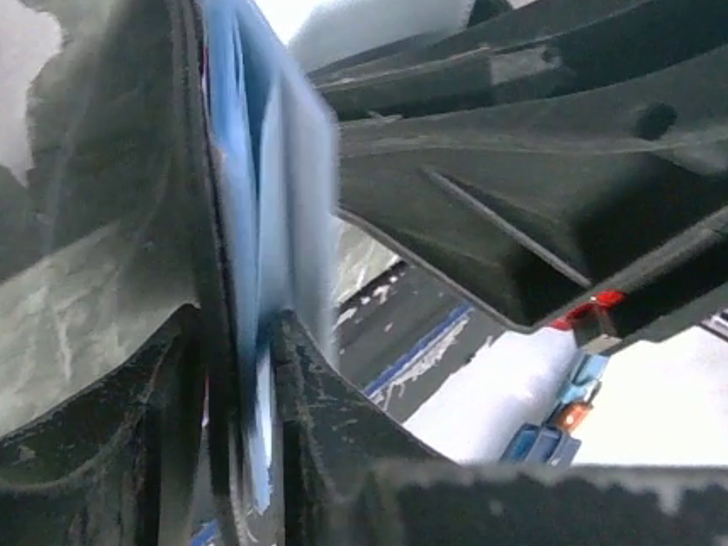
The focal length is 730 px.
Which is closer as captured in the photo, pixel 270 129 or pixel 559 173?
pixel 270 129

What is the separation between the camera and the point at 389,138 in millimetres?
158

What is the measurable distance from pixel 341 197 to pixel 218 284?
2.02 inches

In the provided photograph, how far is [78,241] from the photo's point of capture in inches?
6.02

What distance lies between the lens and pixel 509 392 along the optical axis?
574mm

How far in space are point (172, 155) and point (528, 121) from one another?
0.078 metres

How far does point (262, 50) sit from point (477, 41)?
2.48 inches

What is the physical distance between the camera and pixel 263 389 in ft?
0.470

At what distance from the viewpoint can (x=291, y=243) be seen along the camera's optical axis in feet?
0.475

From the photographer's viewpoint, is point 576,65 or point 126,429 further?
point 576,65

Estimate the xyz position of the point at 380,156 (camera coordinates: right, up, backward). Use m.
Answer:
(0.003, 0.026, -0.162)

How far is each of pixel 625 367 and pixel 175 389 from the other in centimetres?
106.4

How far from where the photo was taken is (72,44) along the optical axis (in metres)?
0.127

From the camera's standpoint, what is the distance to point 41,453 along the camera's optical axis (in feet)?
0.240

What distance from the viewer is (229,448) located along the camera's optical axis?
14.4 cm

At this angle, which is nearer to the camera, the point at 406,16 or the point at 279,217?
the point at 279,217

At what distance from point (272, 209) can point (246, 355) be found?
28 millimetres

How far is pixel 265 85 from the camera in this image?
0.420 ft

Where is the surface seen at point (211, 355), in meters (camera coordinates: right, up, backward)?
(-0.029, -0.015, -0.135)

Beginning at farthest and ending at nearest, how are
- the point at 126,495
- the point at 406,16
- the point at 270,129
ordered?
the point at 406,16 → the point at 270,129 → the point at 126,495

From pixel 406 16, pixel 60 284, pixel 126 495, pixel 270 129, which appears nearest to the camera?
pixel 126 495

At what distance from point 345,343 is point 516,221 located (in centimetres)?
12.8

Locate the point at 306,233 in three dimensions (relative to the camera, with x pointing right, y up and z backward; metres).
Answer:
(-0.012, 0.008, -0.144)
